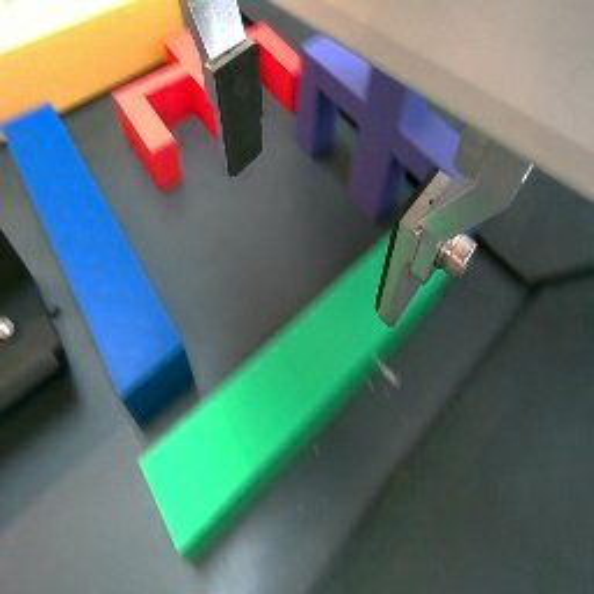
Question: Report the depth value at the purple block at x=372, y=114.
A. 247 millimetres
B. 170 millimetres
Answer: A.

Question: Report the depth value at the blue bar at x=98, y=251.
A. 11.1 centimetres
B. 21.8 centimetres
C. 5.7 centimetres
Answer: B.

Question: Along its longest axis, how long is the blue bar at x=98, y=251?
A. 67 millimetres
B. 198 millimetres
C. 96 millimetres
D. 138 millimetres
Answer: B.

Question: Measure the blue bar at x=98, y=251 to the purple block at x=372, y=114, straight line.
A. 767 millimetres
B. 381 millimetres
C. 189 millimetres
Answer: C.

